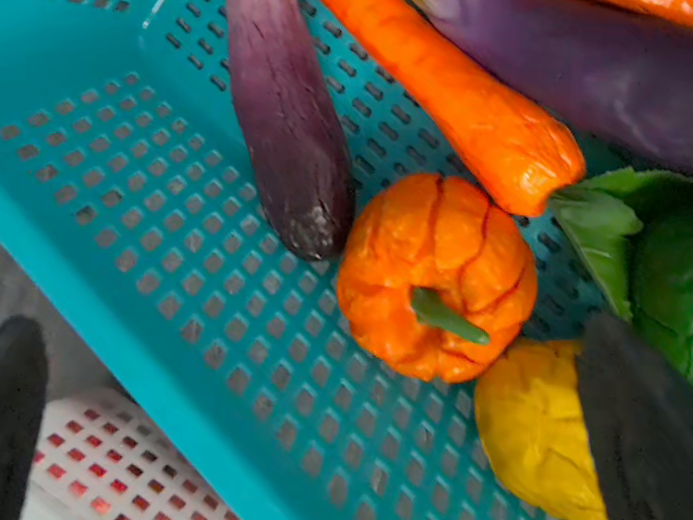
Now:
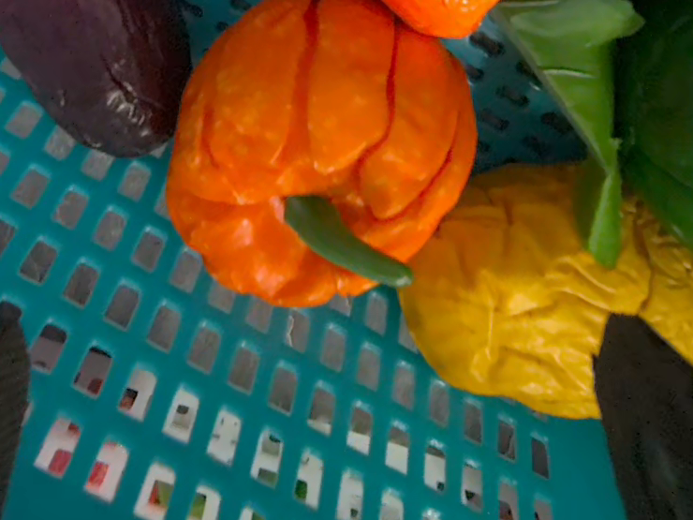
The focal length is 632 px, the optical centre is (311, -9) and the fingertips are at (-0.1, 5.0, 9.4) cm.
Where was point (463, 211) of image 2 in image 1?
[525, 344]
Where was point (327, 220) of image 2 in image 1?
[438, 303]
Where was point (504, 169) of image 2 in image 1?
[557, 339]
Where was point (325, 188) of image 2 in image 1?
[439, 283]
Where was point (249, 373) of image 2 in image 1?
[368, 428]
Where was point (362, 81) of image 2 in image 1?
[468, 218]
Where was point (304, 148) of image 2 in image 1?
[431, 251]
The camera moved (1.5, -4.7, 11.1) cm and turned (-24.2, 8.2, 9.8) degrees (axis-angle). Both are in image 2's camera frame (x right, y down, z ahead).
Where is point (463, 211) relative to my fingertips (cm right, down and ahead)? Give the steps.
In image 1: (525, 344)
Lens distortion: small
Without the rotation = (525, 344) rotated by (24.2, -8.2, -9.8) degrees = (437, 13)
Disparity in y = 13 - 211 = -198 px
Pixels from centre = 13 - (-9) = 22 px
Depth = (focal length * move down - pixels from centre * move ahead) / disparity = (632 * (-4.7) - 22 * 11.1) / (-198) = (-2970.4 - 244.2) / (-198) = -3214.6 / (-198) = 16.2 cm
Right of the camera ≈ 3.9 cm
Down from the camera ≈ 5.3 cm
From the fingertips = (right, down, depth) - fingertips = (3.9, 5.3, 16.2) - (-0.1, 5.0, 9.4) = (4.0, 0.3, 6.8) cm
Between the fingers? no
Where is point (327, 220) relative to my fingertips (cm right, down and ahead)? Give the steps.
In image 1: (438, 303)
Lens distortion: small
Without the rotation = (438, 303) rotated by (24.2, -8.2, -9.8) degrees = (361, -3)
Disparity in y = -3 - 220 = -223 px
Pixels from centre = -3 - (-9) = 6 px
Depth = (focal length * move down - pixels from centre * move ahead) / disparity = (632 * (-4.7) - 6 * 11.1) / (-223) = (-2970.4 - 66.6) / (-223) = -3037 / (-223) = 13.6 cm
Right of the camera ≈ 0.3 cm
Down from the camera ≈ 4.6 cm
From the fingertips = (right, down, depth) - fingertips = (0.3, 4.6, 13.6) - (-0.1, 5.0, 9.4) = (0.4, -0.4, 4.2) cm
Between the fingers? no
